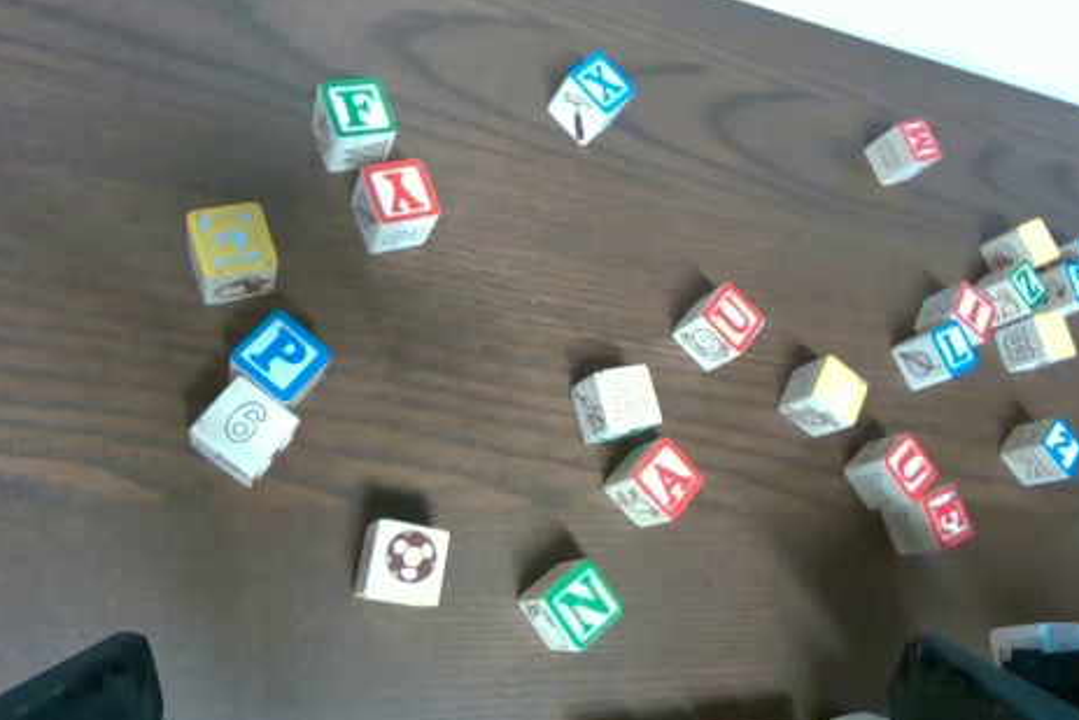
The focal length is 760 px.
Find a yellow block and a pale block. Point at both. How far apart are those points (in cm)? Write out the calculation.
Yellow block: at (229, 238), depth ≈ 31.1 cm
Pale block: at (406, 548), depth ≈ 30.5 cm
Offset across the image ≈ 14.7 cm
Depth offset = 31.1 − 30.5 = 0.6 cm
Distance = √(offset across the image² + depth offset²) = √(14.7² + 0.6²) = 14.7 cm
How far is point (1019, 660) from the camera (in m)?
0.294
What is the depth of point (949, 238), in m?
0.528
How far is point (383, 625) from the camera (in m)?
0.323
